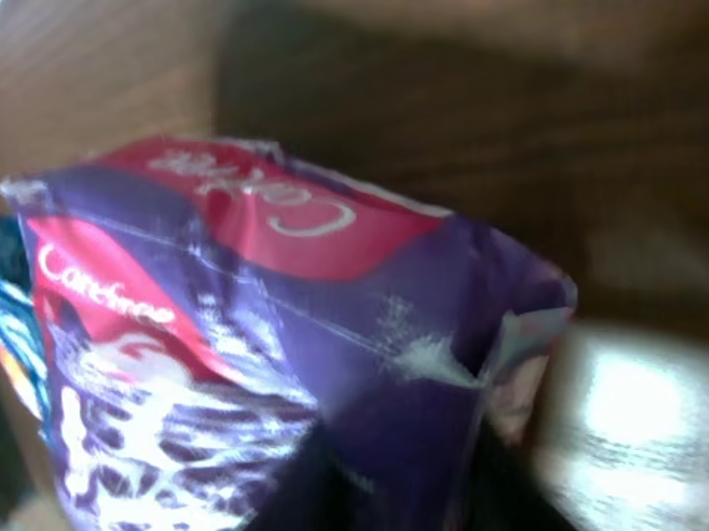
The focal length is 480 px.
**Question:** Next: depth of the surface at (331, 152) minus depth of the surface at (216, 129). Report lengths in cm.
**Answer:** -3.0 cm

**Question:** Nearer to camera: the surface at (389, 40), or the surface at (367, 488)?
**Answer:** the surface at (367, 488)

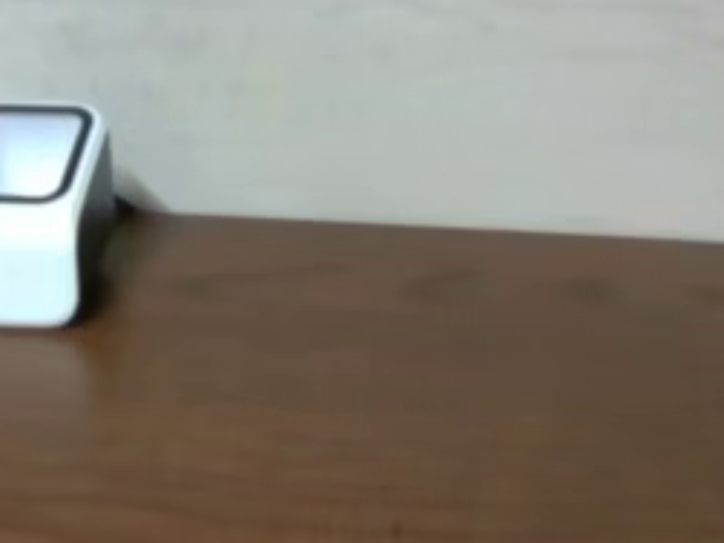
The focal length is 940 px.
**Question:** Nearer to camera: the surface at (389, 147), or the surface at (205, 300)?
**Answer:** the surface at (205, 300)

